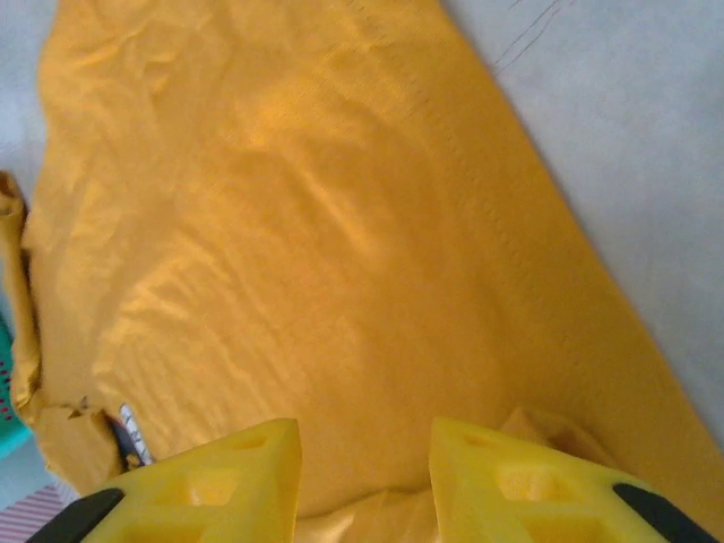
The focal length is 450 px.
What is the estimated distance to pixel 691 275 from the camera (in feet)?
0.278

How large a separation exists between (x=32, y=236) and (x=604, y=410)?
419mm

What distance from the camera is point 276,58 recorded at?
0.451 ft

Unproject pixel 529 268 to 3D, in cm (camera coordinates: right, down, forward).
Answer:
(4.0, -0.1, 10.3)

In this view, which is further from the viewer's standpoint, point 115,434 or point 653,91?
point 115,434

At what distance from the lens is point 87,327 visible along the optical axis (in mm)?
331

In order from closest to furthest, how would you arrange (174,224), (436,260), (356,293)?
(436,260) < (356,293) < (174,224)

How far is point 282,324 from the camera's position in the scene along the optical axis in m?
0.172

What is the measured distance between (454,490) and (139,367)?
26.3 centimetres

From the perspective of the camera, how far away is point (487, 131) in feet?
0.332

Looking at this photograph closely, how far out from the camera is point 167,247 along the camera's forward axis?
0.216 m

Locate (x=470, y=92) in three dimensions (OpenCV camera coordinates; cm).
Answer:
(2.6, -4.1, 10.1)

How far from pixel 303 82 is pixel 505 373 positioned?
0.332ft

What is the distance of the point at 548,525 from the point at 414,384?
7.8cm

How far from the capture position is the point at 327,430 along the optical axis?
0.171 m

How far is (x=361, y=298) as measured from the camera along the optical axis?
5.56 inches

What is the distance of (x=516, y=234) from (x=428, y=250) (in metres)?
0.025

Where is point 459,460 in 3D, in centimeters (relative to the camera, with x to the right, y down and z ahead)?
(1.7, 3.1, 7.3)

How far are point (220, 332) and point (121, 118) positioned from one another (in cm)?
11.4

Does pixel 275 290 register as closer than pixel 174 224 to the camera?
Yes

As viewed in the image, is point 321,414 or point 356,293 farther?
point 321,414

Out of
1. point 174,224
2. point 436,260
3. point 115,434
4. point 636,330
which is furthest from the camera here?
point 115,434

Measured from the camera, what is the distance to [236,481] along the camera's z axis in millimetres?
70
